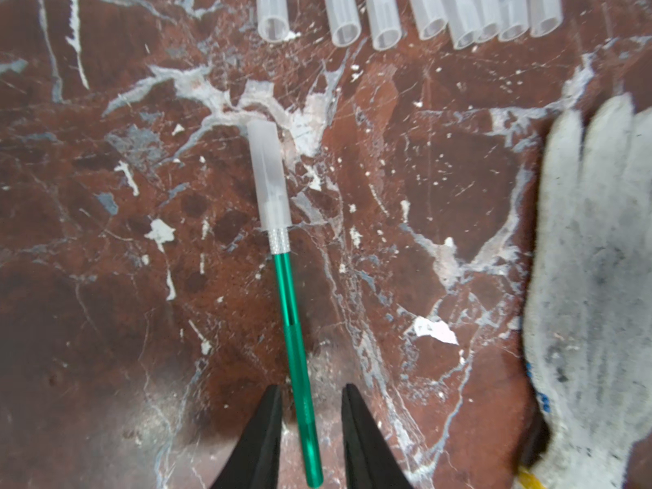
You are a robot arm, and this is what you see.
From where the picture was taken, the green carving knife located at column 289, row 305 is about 11.2 cm away.
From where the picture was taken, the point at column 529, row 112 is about 15.9 cm away.
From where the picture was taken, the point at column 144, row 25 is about 10.1 cm away.
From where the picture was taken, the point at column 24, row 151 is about 9.0 cm away.
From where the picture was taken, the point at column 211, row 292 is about 10.9 cm away.
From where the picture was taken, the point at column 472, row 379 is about 14.8 cm away.
